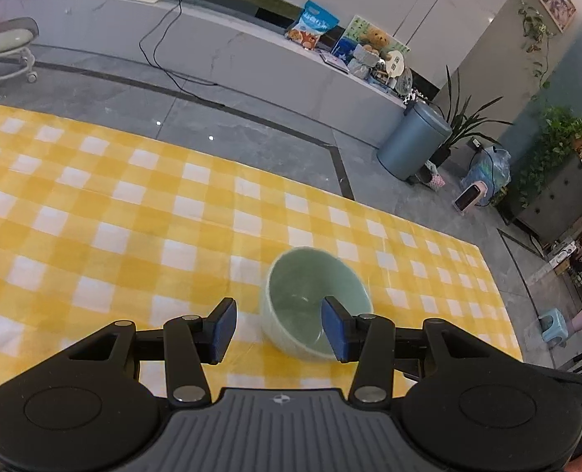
- What's the range from the camera to the grey bin located at x=414, y=141?
- About 149 cm.
- How far off is the yellow-and-white checked cloth located at x=93, y=211 from whoever took this picture?
- About 24 cm.
- What's the distance from my viewpoint to the point at x=61, y=162?
- About 25 cm.
- distance camera the point at x=22, y=262
- About 18 cm.
- how far the grey bin located at x=414, y=141 from the yellow-and-white checked cloth located at x=93, y=211
- About 157 cm.
- Using depth, how far is the point at x=36, y=91 from the point at x=491, y=187?
- About 280 cm.
- Measure the point at x=61, y=162 to the point at x=22, y=262, straight line.
- About 13 cm.
- Identify the one closer to the camera: the point at x=36, y=91 or the point at x=503, y=241.
- The point at x=36, y=91.
